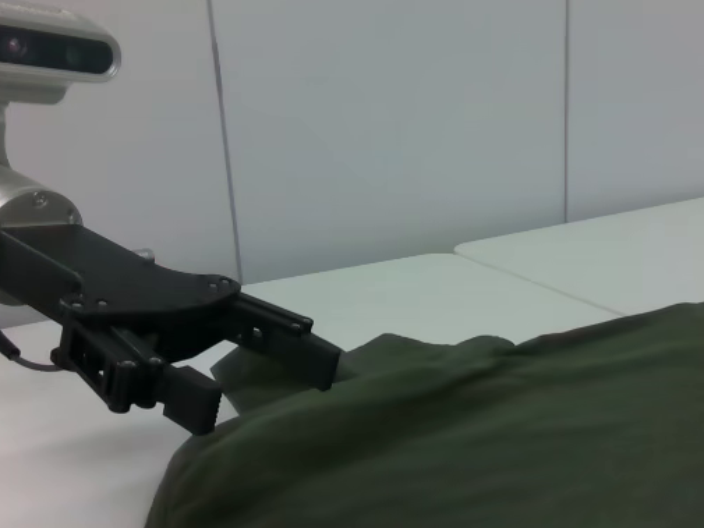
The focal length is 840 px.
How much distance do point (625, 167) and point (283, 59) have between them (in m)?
0.440

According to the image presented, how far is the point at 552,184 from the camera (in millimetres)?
978

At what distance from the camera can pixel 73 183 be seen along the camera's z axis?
0.796 m

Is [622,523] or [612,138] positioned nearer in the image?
[622,523]

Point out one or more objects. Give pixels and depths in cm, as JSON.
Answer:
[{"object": "shirt", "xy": [529, 470], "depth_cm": 42.2}]

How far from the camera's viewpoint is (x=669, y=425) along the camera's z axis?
0.463 metres

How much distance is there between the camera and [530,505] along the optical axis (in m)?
0.393

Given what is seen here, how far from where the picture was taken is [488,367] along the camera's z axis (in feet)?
1.749

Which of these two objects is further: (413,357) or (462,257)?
(462,257)

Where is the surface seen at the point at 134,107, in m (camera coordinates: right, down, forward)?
(-0.203, -0.146, 0.802)

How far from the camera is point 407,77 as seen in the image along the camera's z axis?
88.6 cm

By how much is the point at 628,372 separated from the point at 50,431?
36.2 centimetres

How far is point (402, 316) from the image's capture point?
69.1 centimetres

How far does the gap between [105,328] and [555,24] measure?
2.323 feet

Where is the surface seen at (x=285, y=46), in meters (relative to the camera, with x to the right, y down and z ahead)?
(-0.066, -0.215, 0.837)

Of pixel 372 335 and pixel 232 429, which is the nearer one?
pixel 232 429

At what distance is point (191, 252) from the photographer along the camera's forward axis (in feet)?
2.778

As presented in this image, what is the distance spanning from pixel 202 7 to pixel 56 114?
167 mm
